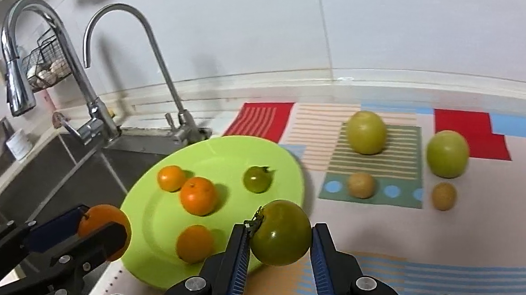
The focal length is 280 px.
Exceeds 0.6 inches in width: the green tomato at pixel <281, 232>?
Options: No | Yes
Yes
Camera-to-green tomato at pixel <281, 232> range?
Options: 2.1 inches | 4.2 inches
4.2 inches
